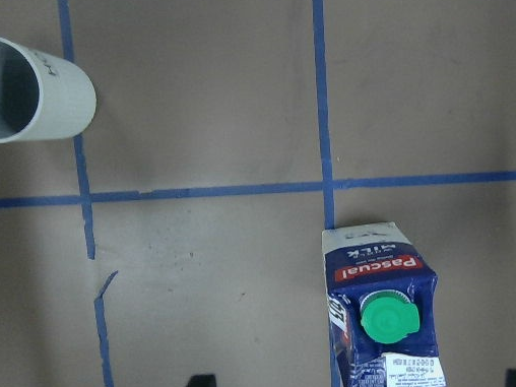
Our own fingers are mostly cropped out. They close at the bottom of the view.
[INFO] tool tip to the cup along axis: 22.6 centimeters
[INFO] Image-frame vertical shift to point the fingers at the cup: Up
[INFO] lateral correction for the cup: Left by 23.3 centimeters
